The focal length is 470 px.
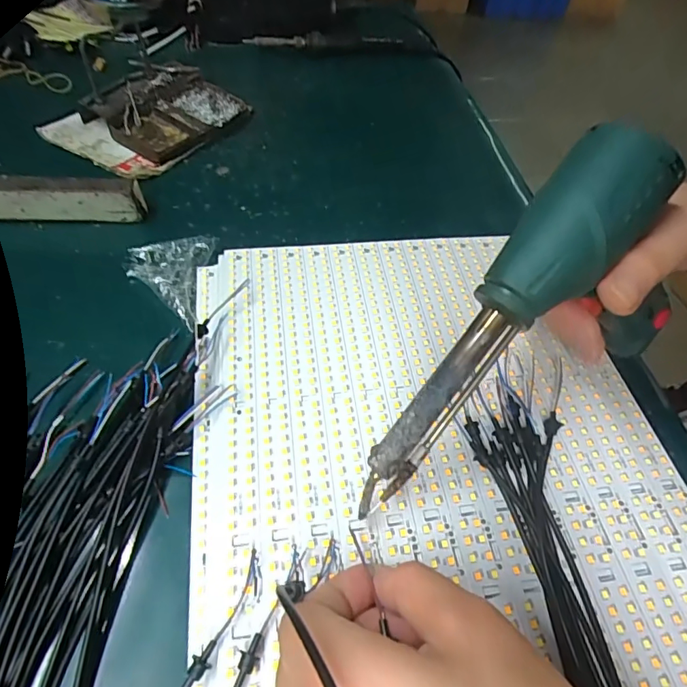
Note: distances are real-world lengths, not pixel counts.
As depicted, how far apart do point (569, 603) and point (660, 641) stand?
0.126ft

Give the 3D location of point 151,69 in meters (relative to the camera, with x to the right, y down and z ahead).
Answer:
(-0.178, -0.254, 0.432)

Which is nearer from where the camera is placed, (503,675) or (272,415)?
(503,675)

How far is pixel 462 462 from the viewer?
24.1 cm

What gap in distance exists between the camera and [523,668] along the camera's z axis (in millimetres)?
129

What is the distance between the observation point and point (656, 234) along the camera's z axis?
0.194 metres

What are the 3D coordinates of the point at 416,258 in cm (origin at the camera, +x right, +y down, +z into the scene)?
(5.2, -6.1, 33.2)

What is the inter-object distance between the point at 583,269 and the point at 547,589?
139 mm

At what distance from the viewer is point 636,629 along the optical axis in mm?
200

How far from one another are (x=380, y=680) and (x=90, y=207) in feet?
1.134

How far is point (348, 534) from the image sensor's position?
21.8cm

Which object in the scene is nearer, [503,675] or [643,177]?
[503,675]

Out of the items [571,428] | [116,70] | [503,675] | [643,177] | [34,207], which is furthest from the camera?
[116,70]

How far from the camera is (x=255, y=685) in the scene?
0.181 meters

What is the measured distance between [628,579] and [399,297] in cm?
19.2

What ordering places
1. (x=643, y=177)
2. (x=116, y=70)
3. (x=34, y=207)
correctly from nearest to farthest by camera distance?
1. (x=643, y=177)
2. (x=34, y=207)
3. (x=116, y=70)

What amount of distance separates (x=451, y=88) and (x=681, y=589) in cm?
49.7

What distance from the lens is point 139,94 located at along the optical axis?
41.6cm

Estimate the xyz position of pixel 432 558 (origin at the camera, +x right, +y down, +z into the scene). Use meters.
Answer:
(0.041, 0.098, 0.213)

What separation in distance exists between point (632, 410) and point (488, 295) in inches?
5.64

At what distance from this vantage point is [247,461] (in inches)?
9.28

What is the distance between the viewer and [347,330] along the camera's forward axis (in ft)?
0.951

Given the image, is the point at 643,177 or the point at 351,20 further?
the point at 351,20
